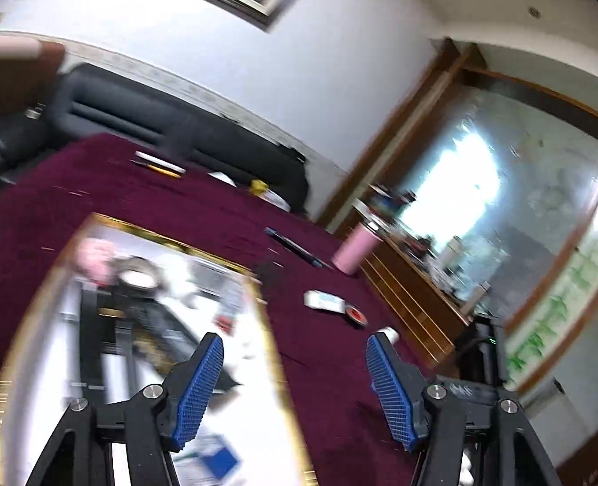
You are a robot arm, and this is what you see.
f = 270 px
The surface at (510, 231) has a depth from the camera of 95 centimetres.
The round red-topped tin near (355, 316) has a depth from the camera of 51 centimetres.
The pink tumbler near (358, 246) has a depth from the camera of 70 centimetres.
The white box near (325, 300) has a depth from the camera of 48 centimetres.
The surface at (295, 128) has a depth from the camera of 170 centimetres.
